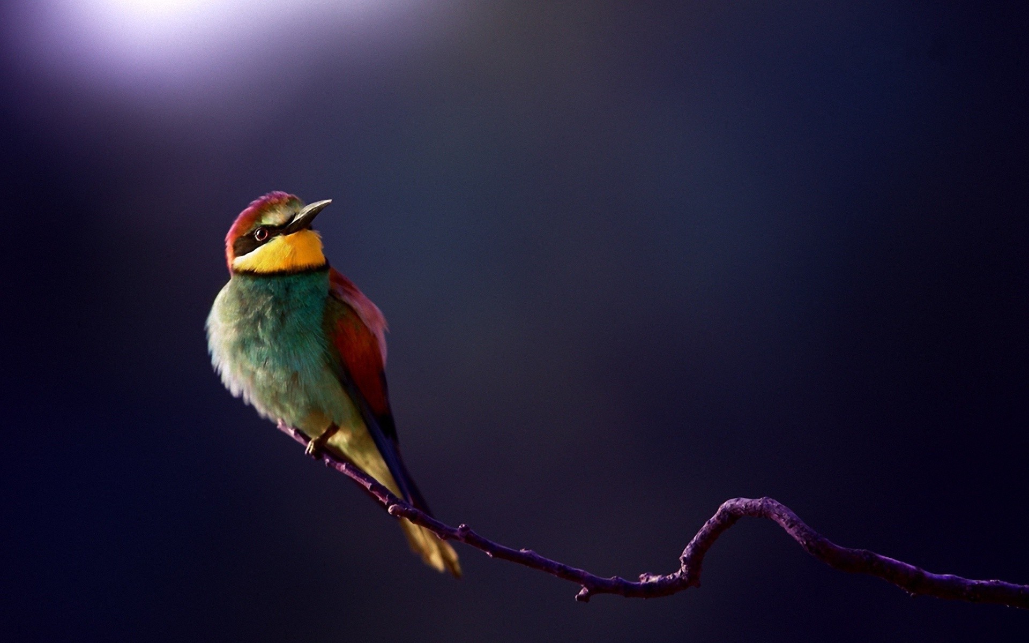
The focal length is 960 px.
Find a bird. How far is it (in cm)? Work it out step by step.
Pixel: (311, 352)
Opposite edges: (237, 216), (440, 571)
Size in pixels = √((440 - 237)² + (571 - 216)²) = 409 px
Physical size ≈ 21.0 cm
Distance from the camera = focal length × physical size / size in pixels = 960 × 21.0 / 409 = 49.3 cm
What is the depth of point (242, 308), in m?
0.489
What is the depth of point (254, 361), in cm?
49.0
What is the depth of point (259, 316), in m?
0.486
